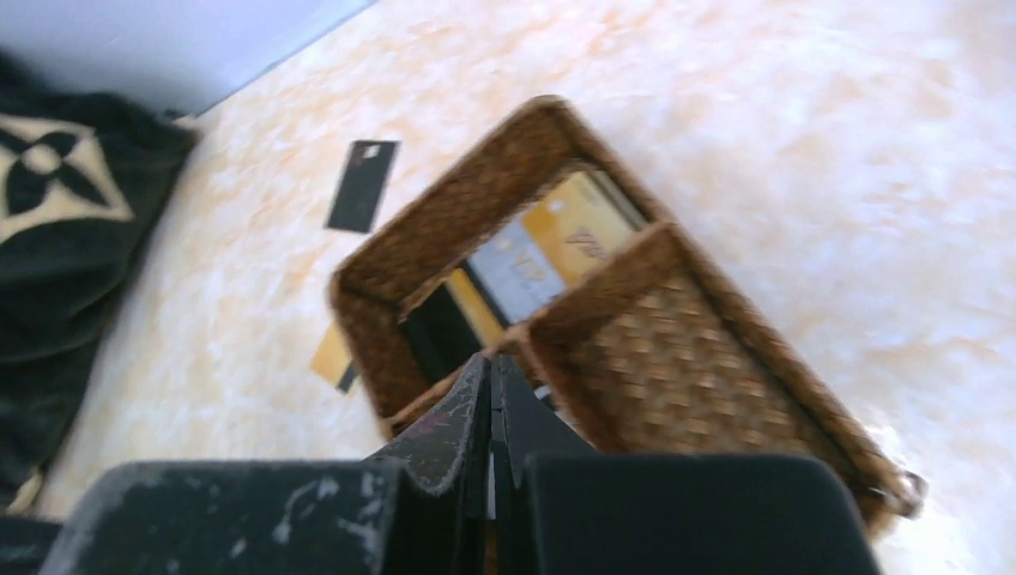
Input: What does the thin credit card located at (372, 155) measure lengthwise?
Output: 8.2 centimeters.
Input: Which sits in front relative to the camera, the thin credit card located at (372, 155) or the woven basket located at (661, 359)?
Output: The woven basket.
